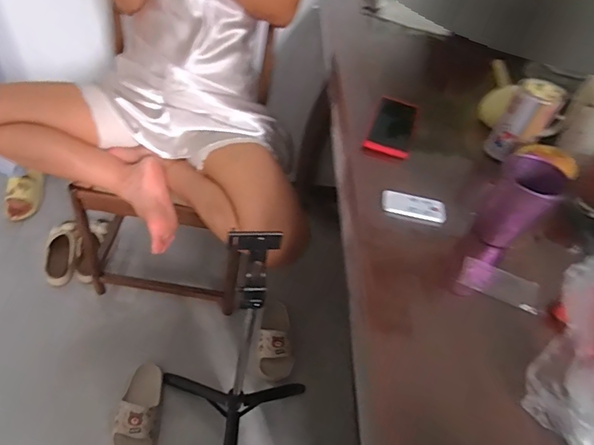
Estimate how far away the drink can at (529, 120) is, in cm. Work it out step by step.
Opposite edges: (547, 81), (499, 161)
Physical size across the line of sight ~ 15.0 cm
Apparent size = sqrt((547 - 499)**2 + (161 - 81)**2) = 93 px
Focal length ~ 440 px
Depth = focal length * physical size / apparent size = 440 * 15.0 / 93 = 71.0 cm
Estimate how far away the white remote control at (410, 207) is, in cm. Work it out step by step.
Opposite edges: (381, 201), (446, 214)
Physical size across the line of sight ~ 9.8 cm
Apparent size = sqrt((446 - 381)**2 + (214 - 201)**2) = 66 px
Depth = focal length * physical size / apparent size = 440 * 9.8 / 66 = 65.3 cm
